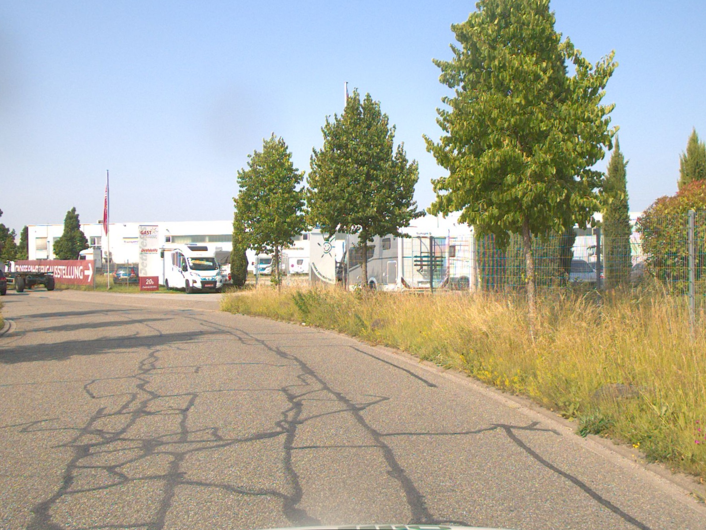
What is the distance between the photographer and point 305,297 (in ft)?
62.1

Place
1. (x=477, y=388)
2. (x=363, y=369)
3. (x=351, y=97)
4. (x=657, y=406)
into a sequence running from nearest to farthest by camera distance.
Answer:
(x=657, y=406)
(x=477, y=388)
(x=363, y=369)
(x=351, y=97)

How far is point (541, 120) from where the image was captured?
9.83 meters

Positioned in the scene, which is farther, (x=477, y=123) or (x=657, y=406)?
(x=477, y=123)

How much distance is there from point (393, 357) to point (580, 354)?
14.2 feet

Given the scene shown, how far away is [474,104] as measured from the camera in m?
9.93

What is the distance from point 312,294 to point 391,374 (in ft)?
31.5

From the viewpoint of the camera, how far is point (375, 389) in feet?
27.8

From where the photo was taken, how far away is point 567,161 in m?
9.68

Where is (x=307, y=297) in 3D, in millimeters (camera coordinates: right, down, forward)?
(-1192, 801, 18716)

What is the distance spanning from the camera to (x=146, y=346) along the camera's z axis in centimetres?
1310

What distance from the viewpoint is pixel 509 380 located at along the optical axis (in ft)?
27.3

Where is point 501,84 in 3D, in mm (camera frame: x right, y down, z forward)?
(2166, -2500, 10330)

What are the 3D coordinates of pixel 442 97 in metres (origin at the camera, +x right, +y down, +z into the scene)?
(1.38, -2.46, 10.95)

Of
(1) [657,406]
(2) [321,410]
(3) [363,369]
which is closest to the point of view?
(1) [657,406]

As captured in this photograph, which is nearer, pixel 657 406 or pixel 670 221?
pixel 657 406

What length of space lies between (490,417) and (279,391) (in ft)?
8.32

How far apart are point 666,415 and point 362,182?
38.2 ft

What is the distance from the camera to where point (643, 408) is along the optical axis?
20.2 feet

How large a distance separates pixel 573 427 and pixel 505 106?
4.85m

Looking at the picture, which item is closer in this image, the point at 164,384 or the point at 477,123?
the point at 164,384

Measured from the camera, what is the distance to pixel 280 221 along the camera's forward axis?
23.5 m

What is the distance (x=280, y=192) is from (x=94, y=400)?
15.9 meters
